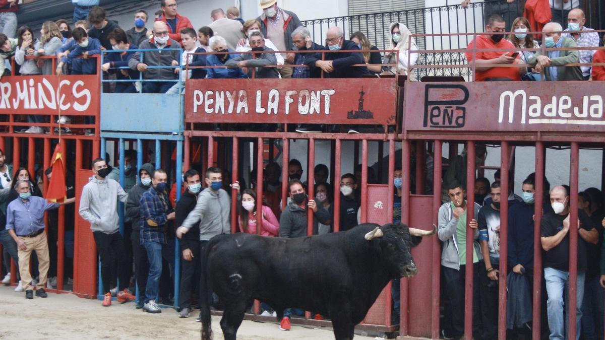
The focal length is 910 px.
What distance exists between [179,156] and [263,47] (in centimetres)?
207

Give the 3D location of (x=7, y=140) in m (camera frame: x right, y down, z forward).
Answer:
(-5.83, -0.59, 17.89)

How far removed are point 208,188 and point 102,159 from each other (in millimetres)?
2055

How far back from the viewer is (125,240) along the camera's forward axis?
1409cm

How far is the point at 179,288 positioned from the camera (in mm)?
13227

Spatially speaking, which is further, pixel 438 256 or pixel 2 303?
pixel 2 303

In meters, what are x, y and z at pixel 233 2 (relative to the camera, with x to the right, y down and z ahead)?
(-1.42, -3.43, 18.58)

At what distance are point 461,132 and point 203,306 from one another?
385cm

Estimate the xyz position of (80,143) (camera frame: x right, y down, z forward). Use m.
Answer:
(-3.54, -0.42, 14.46)

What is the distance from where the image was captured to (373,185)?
12133 mm

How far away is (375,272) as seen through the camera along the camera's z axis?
32.7 ft

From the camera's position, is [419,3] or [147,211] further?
[419,3]

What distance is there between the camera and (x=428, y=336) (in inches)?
462

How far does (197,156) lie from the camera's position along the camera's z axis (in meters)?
14.8

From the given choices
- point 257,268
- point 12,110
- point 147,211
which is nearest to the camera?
point 257,268

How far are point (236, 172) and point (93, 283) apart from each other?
3178 millimetres

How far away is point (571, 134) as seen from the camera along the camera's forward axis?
428 inches

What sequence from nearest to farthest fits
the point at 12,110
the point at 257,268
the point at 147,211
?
the point at 257,268
the point at 147,211
the point at 12,110

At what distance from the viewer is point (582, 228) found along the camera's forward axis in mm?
10930

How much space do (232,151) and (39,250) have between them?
11.5 ft

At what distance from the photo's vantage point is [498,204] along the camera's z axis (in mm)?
11477

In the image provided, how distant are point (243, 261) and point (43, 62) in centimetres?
660

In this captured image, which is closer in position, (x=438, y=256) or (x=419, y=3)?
(x=438, y=256)
